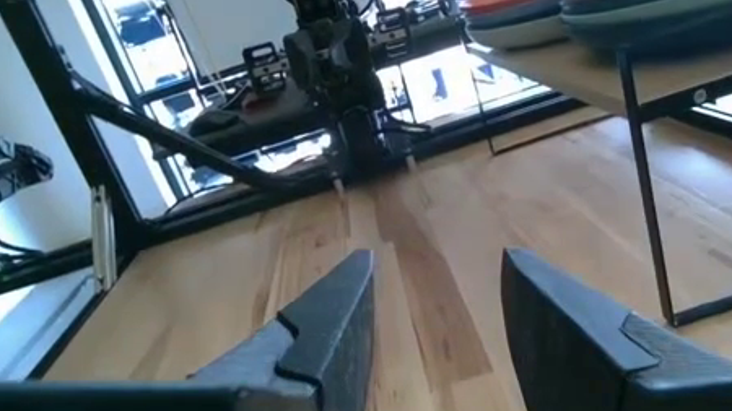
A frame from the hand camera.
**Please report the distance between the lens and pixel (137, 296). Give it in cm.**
Pixel (137, 296) sits about 63.7 cm away.

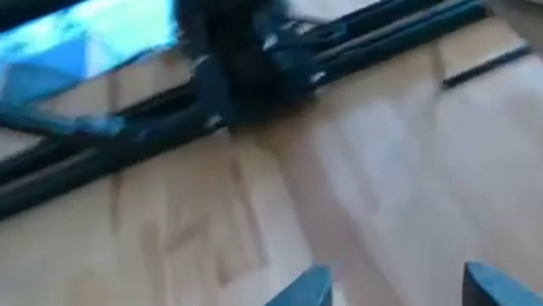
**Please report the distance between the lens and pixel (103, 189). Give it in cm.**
Pixel (103, 189) sits about 54.0 cm away.

